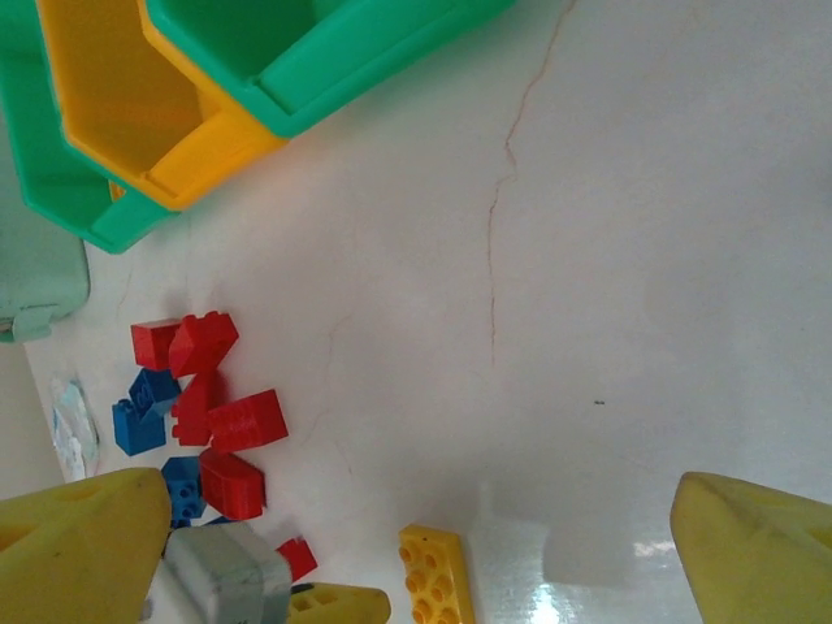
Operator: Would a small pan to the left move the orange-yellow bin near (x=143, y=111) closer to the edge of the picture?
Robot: No
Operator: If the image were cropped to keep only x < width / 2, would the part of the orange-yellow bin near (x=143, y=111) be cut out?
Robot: No
